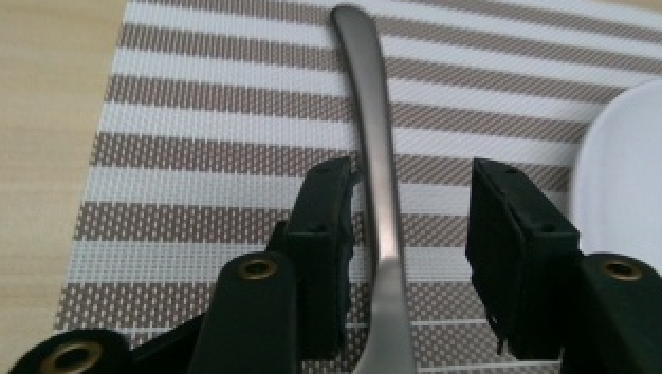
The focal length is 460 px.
depth at pixel <187, 75> ... 16 cm
the striped placemat at <223, 113> range from camera ... 15 cm
depth of pixel <495, 370> ... 13 cm
camera depth of pixel <292, 140> ... 15 cm
distance camera to pixel <565, 254> ... 7 cm
